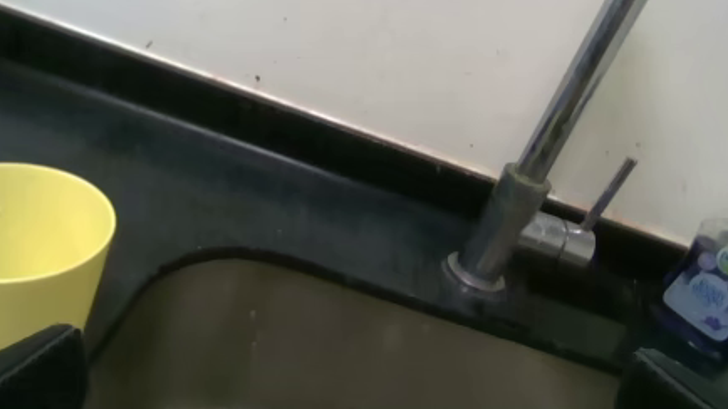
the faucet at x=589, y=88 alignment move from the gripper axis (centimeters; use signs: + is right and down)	+15.2, +4.5
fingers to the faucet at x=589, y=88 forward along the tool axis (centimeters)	28.2
